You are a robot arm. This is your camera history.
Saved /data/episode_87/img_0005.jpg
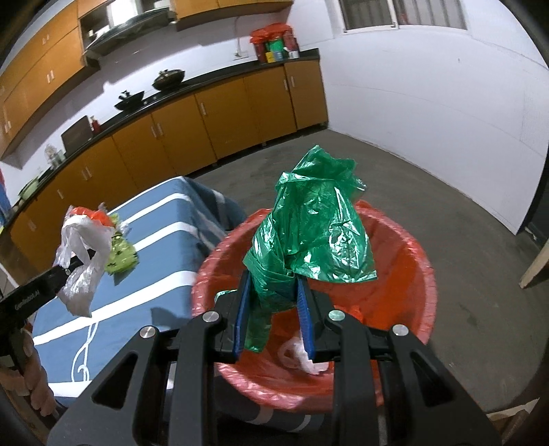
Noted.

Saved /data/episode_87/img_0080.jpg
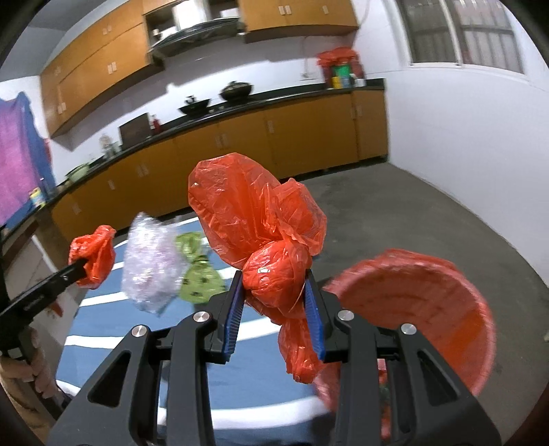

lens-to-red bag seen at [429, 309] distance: 28.5 cm
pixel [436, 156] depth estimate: 120.2 cm
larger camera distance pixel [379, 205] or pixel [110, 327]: Pixel [379, 205]
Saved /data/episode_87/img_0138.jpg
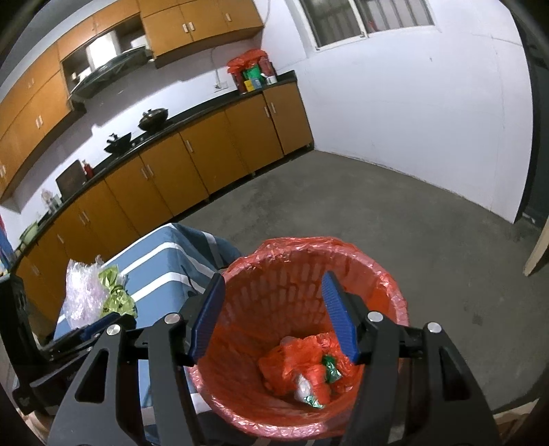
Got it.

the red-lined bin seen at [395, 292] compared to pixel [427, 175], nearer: The red-lined bin seen at [395, 292]
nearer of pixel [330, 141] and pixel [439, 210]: Pixel [439, 210]
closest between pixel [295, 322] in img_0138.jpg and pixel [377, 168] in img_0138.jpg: Pixel [295, 322] in img_0138.jpg
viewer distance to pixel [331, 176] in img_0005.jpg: 10.7 cm
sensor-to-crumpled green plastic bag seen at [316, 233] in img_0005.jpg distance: 10.1 cm
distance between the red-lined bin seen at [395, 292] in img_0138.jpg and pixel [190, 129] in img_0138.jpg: 173.8 cm
